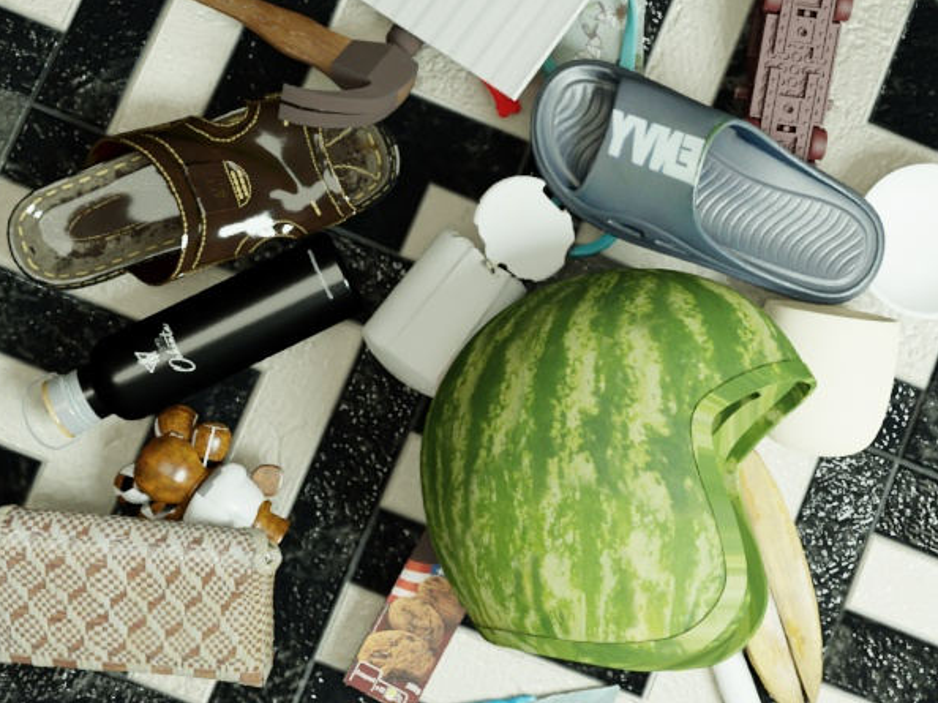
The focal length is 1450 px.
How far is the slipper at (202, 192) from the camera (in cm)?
98.3
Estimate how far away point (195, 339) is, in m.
0.949
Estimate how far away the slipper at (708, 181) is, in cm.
97.6
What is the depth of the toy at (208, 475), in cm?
97.3
